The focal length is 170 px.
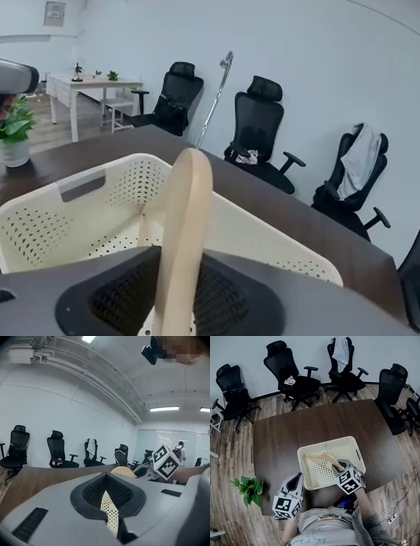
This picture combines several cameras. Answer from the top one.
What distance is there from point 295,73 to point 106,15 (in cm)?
346.7

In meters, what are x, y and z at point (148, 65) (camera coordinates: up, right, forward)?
(1.497, -0.846, 2.139)

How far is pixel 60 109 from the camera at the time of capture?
7.647ft

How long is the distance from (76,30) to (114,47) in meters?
1.79

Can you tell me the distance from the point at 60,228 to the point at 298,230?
55.3 centimetres

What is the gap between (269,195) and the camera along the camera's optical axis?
0.57 m

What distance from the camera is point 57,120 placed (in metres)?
2.04

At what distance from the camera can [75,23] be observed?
2411 mm

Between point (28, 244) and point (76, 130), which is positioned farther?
point (76, 130)

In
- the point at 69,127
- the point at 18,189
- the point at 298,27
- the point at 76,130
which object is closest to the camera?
the point at 18,189

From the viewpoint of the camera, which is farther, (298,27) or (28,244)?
(298,27)

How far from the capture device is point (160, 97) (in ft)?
6.20

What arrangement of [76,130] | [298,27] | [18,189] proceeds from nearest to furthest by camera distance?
[18,189]
[298,27]
[76,130]

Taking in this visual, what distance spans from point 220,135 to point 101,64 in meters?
2.90

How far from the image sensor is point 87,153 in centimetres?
46.1

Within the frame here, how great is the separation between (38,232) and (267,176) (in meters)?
1.49

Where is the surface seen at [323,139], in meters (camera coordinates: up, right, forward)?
(0.257, 1.060, 1.485)

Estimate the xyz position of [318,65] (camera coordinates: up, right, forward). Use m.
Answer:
(0.888, 0.996, 1.313)

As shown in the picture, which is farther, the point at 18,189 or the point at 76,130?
the point at 76,130

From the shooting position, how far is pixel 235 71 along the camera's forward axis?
1682mm

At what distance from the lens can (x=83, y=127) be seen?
2.06 m

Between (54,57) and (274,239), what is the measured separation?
16.330 feet

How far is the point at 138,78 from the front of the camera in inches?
90.32
